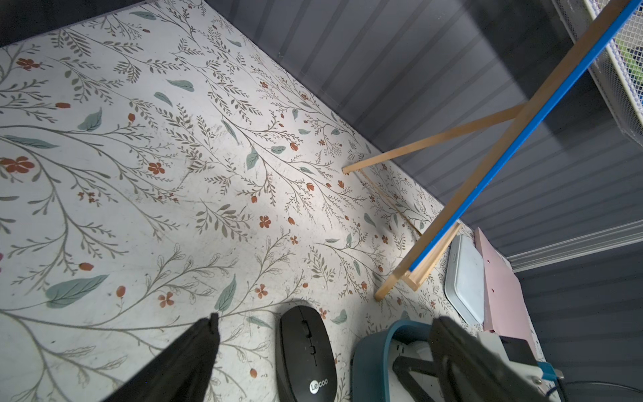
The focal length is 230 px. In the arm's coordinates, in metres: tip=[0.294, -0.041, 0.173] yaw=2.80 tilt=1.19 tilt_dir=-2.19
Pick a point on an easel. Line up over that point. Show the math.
Easel: pixel (527, 113)
Spot straight below the gripper: (221, 357)
Offset right in the picture ≈ 0.147 m
Offset up in the picture ≈ 0.150 m
Picture right, in the arm's axes = (cos(yaw), sin(yaw)) = (cos(2.80), sin(2.80)) = (-0.942, 0.335)
Picture up, in the arm's axes = (-sin(yaw), cos(yaw)) = (-0.335, -0.942)
Move = offset right · picture right + offset up · picture up = 0.147 · (-0.942, 0.335) + 0.150 · (-0.335, -0.942) = (-0.189, -0.092) m
New position = tip + move = (0.294, -0.041) + (-0.189, -0.092) = (0.105, -0.133) m
Distance to move = √((-0.189)² + (-0.092)²) = 0.210 m
Lined up to begin with (within 0.02 m)? 0.210 ≥ 0.02, so no
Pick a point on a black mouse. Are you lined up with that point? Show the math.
Black mouse: pixel (306, 374)
Spot straight below the gripper: (221, 357)
Offset right in the picture ≈ 0.074 m
Offset up in the picture ≈ -0.012 m
Picture right, in the arm's axes = (cos(yaw), sin(yaw)) = (cos(2.80), sin(2.80)) = (-0.942, 0.335)
Picture up, in the arm's axes = (-sin(yaw), cos(yaw)) = (-0.335, -0.942)
Move = offset right · picture right + offset up · picture up = 0.074 · (-0.942, 0.335) + (-0.012) · (-0.335, -0.942) = (-0.066, 0.036) m
New position = tip + move = (0.294, -0.041) + (-0.066, 0.036) = (0.228, -0.005) m
Distance to move = √((-0.066)² + 0.036²) = 0.075 m
Lined up (within 0.02 m)? 0.075 ≥ 0.02, so no
